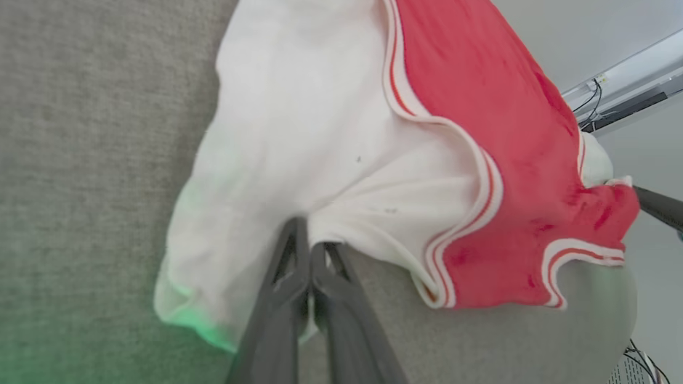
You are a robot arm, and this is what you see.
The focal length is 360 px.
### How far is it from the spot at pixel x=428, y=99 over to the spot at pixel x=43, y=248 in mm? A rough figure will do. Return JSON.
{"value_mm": 153}

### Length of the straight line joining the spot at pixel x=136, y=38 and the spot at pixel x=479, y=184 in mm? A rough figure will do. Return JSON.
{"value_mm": 116}

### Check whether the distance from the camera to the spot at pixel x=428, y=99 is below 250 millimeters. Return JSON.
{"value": true}

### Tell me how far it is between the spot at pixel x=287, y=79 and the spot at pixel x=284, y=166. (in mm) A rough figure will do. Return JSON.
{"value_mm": 31}

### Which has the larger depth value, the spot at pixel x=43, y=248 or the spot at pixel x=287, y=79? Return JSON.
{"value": "spot at pixel x=287, y=79"}

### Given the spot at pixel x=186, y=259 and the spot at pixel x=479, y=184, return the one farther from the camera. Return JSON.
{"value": "spot at pixel x=479, y=184"}

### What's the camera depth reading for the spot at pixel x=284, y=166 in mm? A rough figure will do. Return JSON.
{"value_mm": 100}

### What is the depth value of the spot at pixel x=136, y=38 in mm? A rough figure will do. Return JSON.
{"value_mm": 85}

